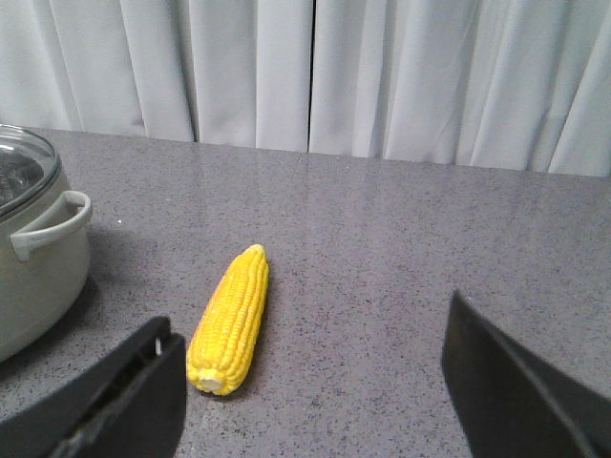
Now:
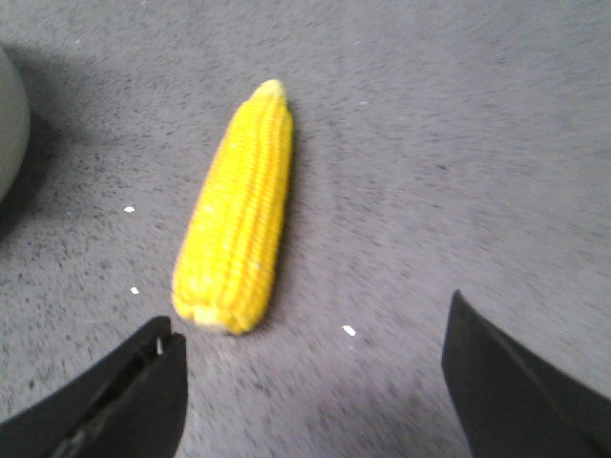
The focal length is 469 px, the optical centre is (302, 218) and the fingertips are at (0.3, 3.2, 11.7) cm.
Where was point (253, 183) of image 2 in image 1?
[243, 297]
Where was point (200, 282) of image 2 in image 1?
[207, 351]
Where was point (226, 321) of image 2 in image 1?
[221, 379]
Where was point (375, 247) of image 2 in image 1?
[322, 348]
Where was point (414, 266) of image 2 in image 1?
[348, 359]
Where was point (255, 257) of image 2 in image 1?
[242, 339]
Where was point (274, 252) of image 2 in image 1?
[254, 341]
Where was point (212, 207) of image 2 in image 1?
[216, 310]
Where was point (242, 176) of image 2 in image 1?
[237, 293]
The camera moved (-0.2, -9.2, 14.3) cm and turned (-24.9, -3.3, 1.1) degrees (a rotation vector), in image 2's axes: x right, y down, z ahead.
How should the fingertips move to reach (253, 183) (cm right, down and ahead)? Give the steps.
In image 1: (243, 297)
Lens distortion: small
Without the rotation = (243, 297) rotated by (24.9, 3.3, -1.1) degrees = (269, 90)
Parallax in y = 90 - 183 = -93 px
Pixels from centre = 90 - 218 = -128 px
Depth = (focal length * move down - pixels from centre * move ahead) / parallax = (469 * (-9.2) - (-128) * 14.3) / (-93) = (-4314.8 - (-1830.4)) / (-93) = -2484.4 / (-93) = 26.7 cm
Right of the camera = (x - centre x) * depth / focal length = (253 - 302) * 26.7 / 469 = -2.8 cm
Down from the camera = (y - centre y) * depth / focal length = (183 - 218) * 26.7 / 469 = -2.0 cm
Offset = (right, down, depth) - fingertips = (-2.8, -2.0, 26.7) - (0.3, 3.2, 11.7) = (-3.1, -5.2, 15.0) cm
Between the fingers? no
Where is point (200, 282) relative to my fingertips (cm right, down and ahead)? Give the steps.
In image 1: (207, 351)
Lens distortion: small
Without the rotation = (207, 351) rotated by (24.9, 3.3, -1.1) degrees = (238, 144)
Parallax in y = 144 - 282 = -138 px
Pixels from centre = 144 - 218 = -74 px
Depth = (focal length * move down - pixels from centre * move ahead) / parallax = (469 * (-9.2) - (-74) * 14.3) / (-138) = (-4314.8 - (-1058.2)) / (-138) = -3256.6 / (-138) = 23.6 cm
Right of the camera = (x - centre x) * depth / focal length = (200 - 302) * 23.6 / 469 = -5.1 cm
Down from the camera = (y - centre y) * depth / focal length = (282 - 218) * 23.6 / 469 = 3.2 cm
Offset = (right, down, depth) - fingertips = (-5.1, 3.2, 23.6) - (0.3, 3.2, 11.7) = (-5.4, 0.0, 11.9) cm
Between the fingers? no
